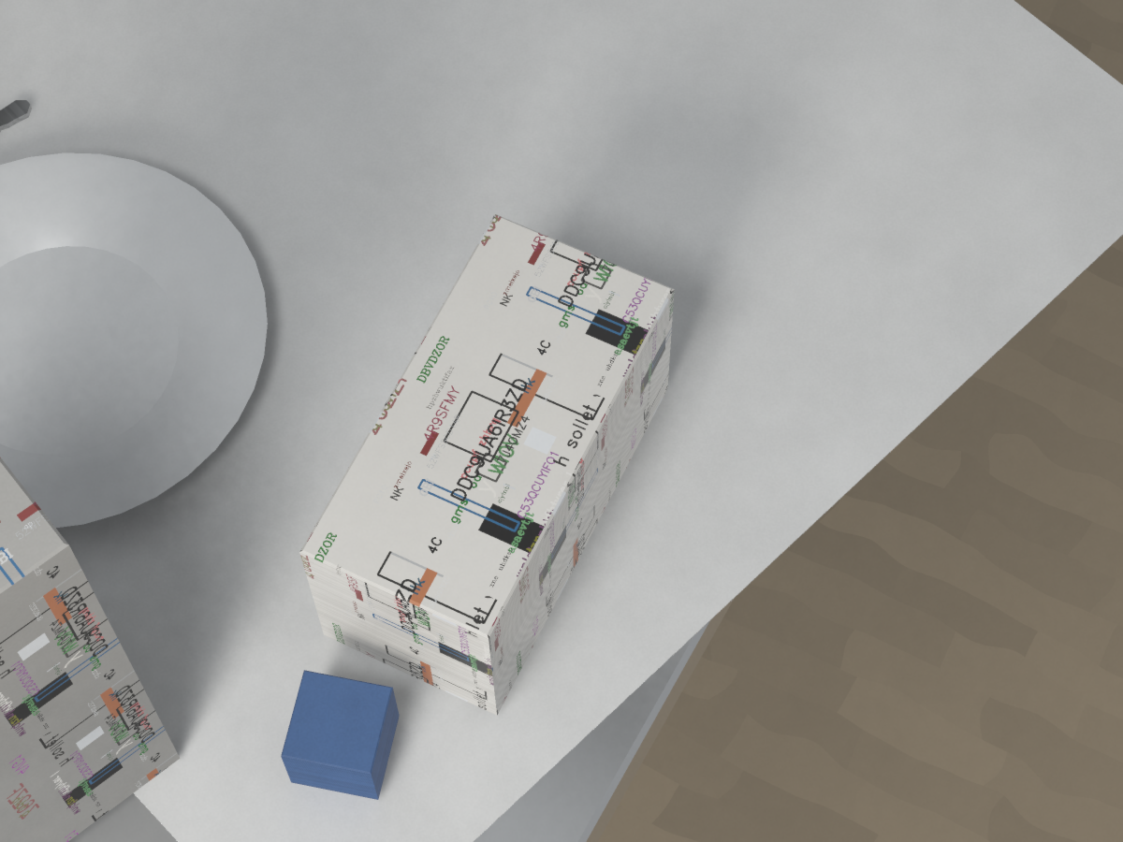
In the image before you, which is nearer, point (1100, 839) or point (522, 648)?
point (522, 648)

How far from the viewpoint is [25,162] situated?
831mm

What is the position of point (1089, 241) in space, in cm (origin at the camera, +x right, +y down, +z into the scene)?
(18.6, -6.3, 82.9)

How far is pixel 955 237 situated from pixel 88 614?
354 millimetres

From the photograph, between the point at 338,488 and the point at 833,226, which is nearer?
the point at 338,488

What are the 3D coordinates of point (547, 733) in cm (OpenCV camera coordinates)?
(-0.4, 10.0, 75.3)

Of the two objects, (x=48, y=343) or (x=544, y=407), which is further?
(x=48, y=343)

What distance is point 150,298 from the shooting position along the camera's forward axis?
2.685 ft

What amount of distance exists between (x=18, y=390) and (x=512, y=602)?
8.23 inches

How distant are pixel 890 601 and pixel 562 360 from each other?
1.08 m

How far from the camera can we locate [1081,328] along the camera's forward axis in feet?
6.12

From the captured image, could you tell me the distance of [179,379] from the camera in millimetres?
803

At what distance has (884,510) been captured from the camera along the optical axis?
5.907 ft

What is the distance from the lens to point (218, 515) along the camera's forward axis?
787 mm

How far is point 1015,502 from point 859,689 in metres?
0.20

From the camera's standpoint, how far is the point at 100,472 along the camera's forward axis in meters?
0.78

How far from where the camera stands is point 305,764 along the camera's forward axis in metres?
0.72

